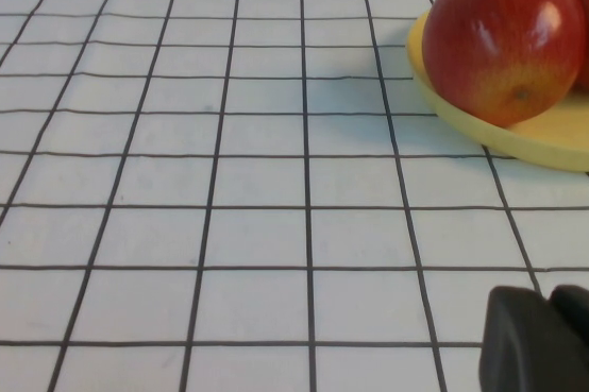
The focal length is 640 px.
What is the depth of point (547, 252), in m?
0.29
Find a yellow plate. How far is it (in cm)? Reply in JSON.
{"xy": [586, 134], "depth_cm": 34.9}
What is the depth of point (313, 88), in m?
0.39
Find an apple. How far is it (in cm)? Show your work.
Position in the image: (503, 40)
Opposite edges: (435, 2), (578, 73)
Size in pixels = √((578 - 435)² + (73 - 2)²) = 160 px
True size ≈ 7.9 cm
Depth = focal length · true size / size in pixels = 640 · 7.9 / 160 = 31.6 cm
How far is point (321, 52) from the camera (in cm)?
42.3
